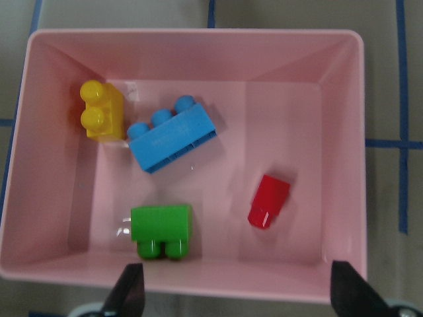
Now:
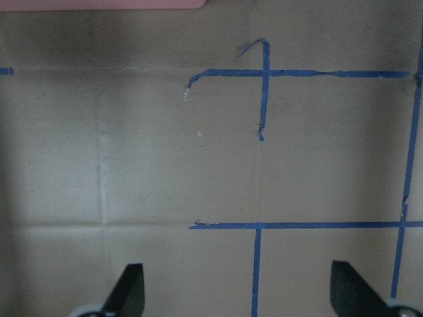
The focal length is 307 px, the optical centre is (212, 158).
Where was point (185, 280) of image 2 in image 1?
out of view
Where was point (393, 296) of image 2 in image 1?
out of view
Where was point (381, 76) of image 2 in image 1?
out of view
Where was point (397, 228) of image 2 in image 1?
out of view
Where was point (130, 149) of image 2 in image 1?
out of view
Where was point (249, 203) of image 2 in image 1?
out of view
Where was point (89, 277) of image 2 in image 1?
out of view
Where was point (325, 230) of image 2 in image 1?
out of view
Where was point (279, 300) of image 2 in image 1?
out of view
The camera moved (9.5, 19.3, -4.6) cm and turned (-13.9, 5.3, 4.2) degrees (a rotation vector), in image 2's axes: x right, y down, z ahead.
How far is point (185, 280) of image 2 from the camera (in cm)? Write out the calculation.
Same point in image 1: out of view, so can't triangulate
Estimated depth ≈ 51.0 cm
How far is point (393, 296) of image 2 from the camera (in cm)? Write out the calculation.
Same point in image 1: out of view, so can't triangulate
Estimated depth ≈ 52.8 cm
